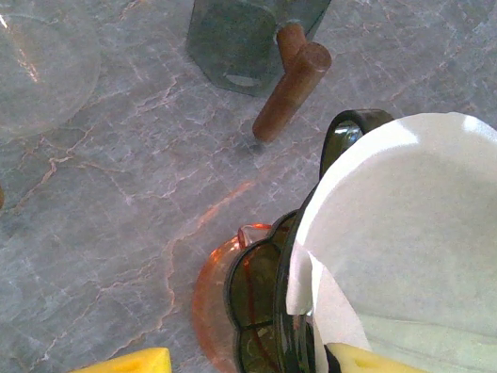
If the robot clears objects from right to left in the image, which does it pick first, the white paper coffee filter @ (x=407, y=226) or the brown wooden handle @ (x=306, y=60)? the white paper coffee filter
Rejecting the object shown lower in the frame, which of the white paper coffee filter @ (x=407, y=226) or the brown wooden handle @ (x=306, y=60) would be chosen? the brown wooden handle
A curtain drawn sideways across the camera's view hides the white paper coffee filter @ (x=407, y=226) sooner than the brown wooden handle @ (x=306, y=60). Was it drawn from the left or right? right
